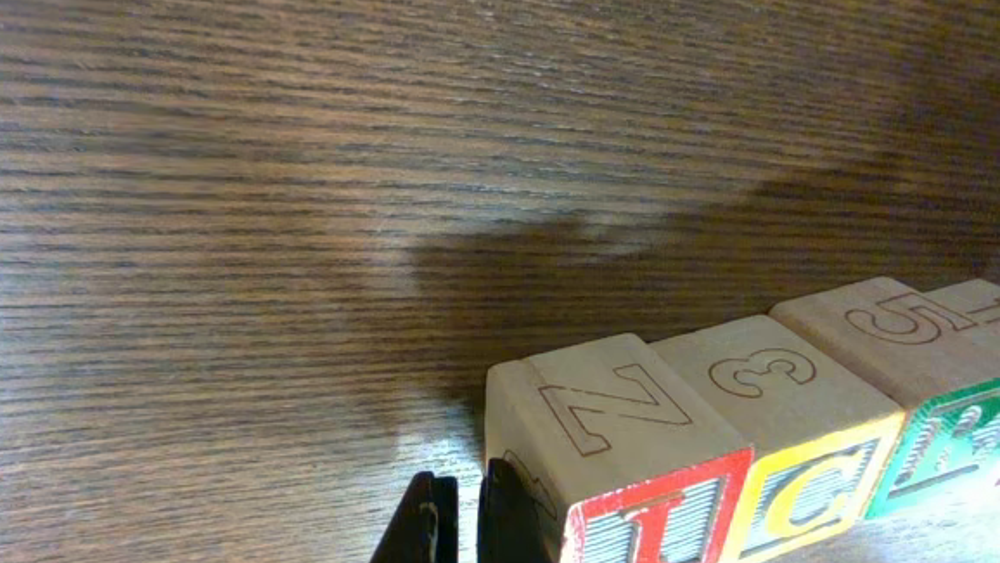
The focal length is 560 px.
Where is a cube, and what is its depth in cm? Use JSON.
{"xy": [879, 326], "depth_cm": 10.4}
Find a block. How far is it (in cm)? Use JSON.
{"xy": [628, 456], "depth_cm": 7.8}
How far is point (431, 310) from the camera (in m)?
0.088
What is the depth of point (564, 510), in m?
0.073
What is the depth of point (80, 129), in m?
0.063
